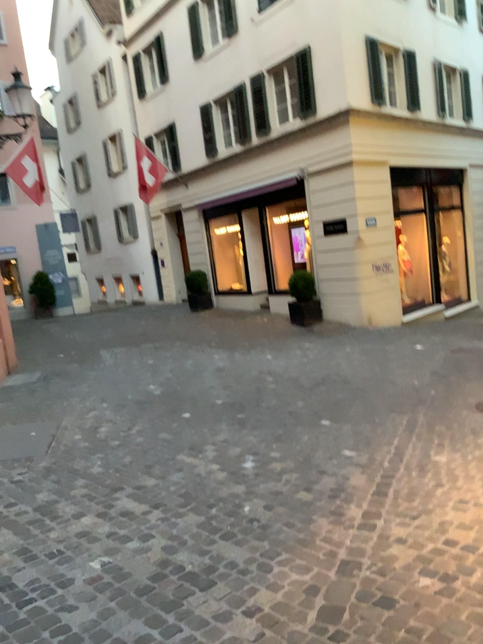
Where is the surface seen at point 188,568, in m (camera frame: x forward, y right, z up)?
(2.67, -0.26, -1.26)

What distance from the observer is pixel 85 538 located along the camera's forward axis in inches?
121

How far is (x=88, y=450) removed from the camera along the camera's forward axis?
181 inches

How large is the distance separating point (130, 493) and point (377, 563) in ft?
5.82

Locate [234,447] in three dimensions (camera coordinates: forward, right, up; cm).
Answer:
(438, -5, -108)

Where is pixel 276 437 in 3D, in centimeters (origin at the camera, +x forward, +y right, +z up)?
(450, 30, -103)

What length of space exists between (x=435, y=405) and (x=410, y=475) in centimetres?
131

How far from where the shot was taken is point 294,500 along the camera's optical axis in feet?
11.1

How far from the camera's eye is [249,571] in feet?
8.59

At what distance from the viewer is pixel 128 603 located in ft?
7.77

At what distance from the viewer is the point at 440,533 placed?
285 centimetres

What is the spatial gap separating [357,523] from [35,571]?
1739 millimetres

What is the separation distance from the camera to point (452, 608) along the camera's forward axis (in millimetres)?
2205

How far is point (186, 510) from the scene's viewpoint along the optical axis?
3342mm

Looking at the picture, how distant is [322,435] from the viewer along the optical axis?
14.6ft
